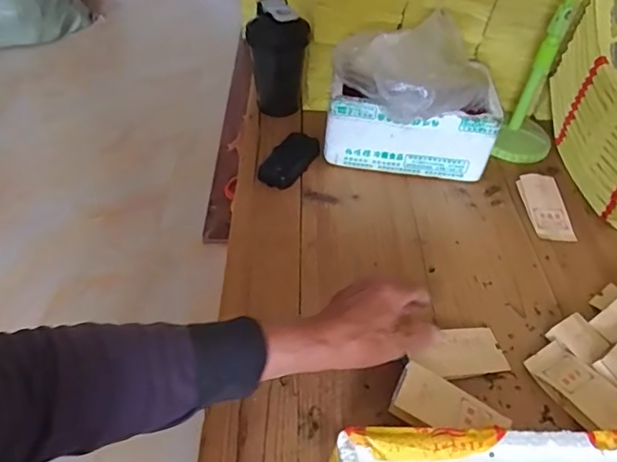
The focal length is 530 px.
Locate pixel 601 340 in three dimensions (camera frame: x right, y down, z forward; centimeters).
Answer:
(30.8, 11.5, 55.7)

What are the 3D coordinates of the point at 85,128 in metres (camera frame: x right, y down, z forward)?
(-0.706, -0.326, 1.678)

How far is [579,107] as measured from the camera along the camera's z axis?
0.756 m

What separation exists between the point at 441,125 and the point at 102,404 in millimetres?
513

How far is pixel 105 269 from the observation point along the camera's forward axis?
131.0 cm

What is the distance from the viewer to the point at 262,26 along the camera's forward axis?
737 millimetres

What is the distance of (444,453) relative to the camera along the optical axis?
0.418 metres

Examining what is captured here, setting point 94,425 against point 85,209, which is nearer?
point 94,425

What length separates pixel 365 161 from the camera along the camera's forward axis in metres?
0.737

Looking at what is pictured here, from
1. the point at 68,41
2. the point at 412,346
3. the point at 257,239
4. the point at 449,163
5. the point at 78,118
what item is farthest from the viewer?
the point at 68,41

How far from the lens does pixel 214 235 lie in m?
1.356

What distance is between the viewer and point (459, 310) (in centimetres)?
58.4

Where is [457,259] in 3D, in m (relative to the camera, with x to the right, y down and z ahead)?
(0.180, 0.034, 0.640)

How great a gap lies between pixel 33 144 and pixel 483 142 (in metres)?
1.453

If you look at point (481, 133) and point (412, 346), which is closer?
point (412, 346)

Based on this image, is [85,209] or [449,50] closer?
[449,50]

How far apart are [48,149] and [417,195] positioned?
1349 millimetres

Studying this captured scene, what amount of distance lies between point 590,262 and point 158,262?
99.0 cm

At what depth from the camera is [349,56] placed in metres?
0.697

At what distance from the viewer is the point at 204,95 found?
1819mm

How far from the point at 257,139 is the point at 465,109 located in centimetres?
29.9

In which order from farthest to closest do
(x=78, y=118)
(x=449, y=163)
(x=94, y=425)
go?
1. (x=78, y=118)
2. (x=449, y=163)
3. (x=94, y=425)

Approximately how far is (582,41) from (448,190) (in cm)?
30.6
